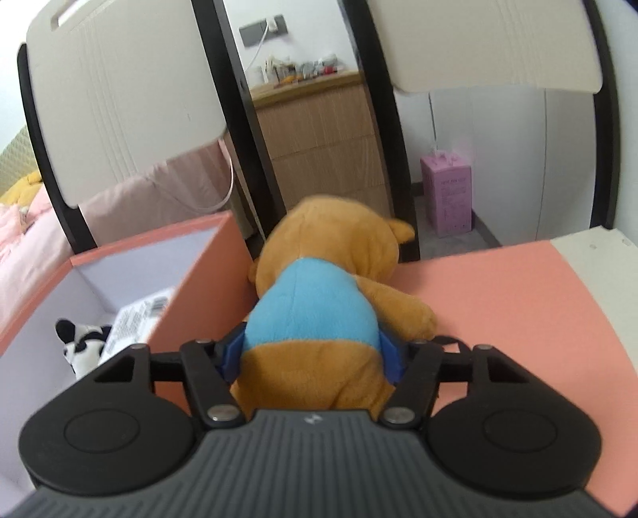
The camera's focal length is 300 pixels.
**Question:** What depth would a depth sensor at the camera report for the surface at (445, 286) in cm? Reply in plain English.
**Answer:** Roughly 23.2 cm.

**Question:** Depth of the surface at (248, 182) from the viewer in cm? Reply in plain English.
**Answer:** The depth is 28.1 cm.

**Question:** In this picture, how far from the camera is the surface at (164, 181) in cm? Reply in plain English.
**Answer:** It's roughly 60.9 cm from the lens.

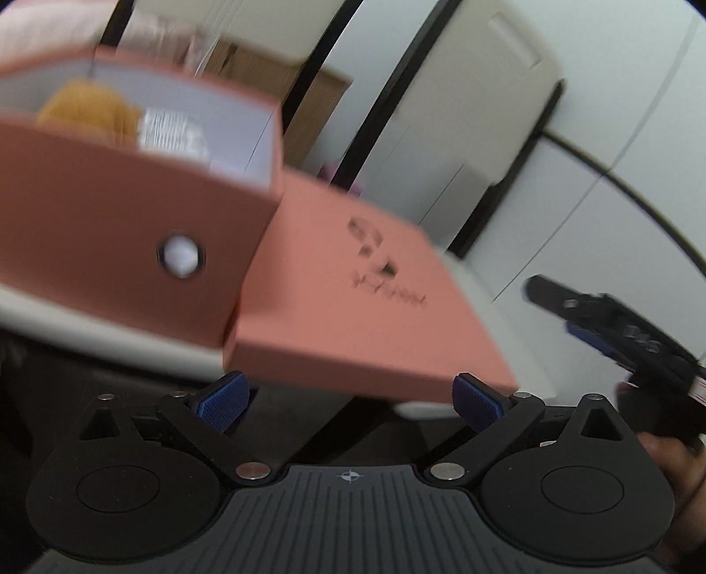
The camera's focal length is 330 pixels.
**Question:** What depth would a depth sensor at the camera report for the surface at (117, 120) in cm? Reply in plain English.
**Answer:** Roughly 18.8 cm.

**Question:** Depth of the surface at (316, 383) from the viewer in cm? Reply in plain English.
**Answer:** The depth is 22.7 cm.

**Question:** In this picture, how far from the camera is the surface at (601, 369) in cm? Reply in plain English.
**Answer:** It's roughly 40.8 cm from the lens.

